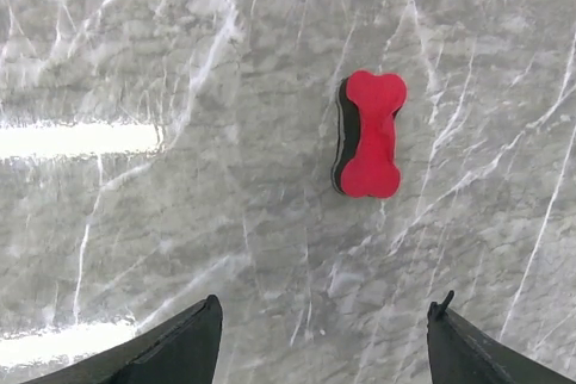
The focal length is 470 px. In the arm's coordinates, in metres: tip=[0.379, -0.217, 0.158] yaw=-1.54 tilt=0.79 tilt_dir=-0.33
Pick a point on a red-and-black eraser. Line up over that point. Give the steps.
Red-and-black eraser: pixel (371, 99)
Where the gripper would land: (253, 251)
Error right in the image: about 0.064 m
Error up in the image: about 0.089 m
Image right, in the arm's axes = (cos(yaw), sin(yaw)) = (cos(-1.54), sin(-1.54)) = (0.031, -1.000)
Image up, in the arm's axes = (-sin(yaw), cos(yaw)) = (1.000, 0.031)
Move = error right * image right + error up * image up = 0.064 * (0.031, -1.000) + 0.089 * (1.000, 0.031) = (0.091, -0.061) m
New position = tip + move = (0.379, -0.217) + (0.091, -0.061) = (0.470, -0.278) m
Length of the move = sqrt(0.091^2 + (-0.061)^2) = 0.110 m
Lined up before moving (within 0.02 m)? 0.110 >= 0.02, so no
